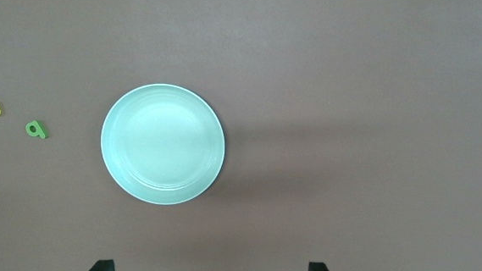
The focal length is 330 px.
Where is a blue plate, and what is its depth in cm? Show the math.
Location: (162, 135)
Opposite edges: (101, 144), (224, 144)
Span in pixels = 224 - 101 = 123 px
Physical span ≈ 19.8 cm
Distance from the camera = focal length × physical span / span in pixels = 330 × 19.8 / 123 = 53.1 cm
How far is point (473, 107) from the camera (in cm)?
53.4
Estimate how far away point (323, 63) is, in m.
0.52
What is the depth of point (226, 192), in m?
0.57
